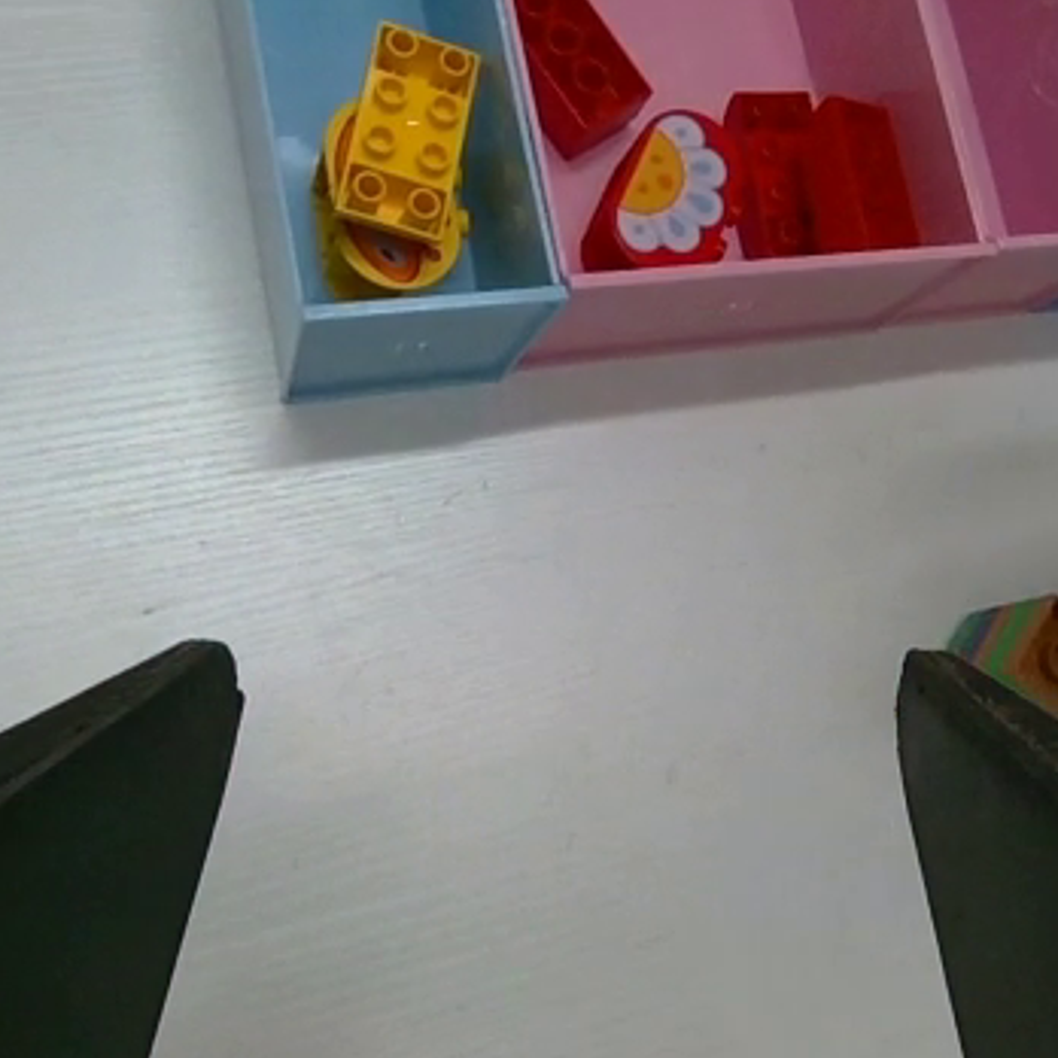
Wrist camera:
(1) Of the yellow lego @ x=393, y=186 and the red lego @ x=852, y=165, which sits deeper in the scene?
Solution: The red lego sits farther back.
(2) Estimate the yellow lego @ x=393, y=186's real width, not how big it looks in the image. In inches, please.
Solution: It's about 1.2 in across.
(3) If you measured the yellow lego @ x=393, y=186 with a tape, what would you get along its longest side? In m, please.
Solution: Around 0.061 m, longest side.
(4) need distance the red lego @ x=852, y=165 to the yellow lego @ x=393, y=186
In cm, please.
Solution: Straight line: 16.1 cm.
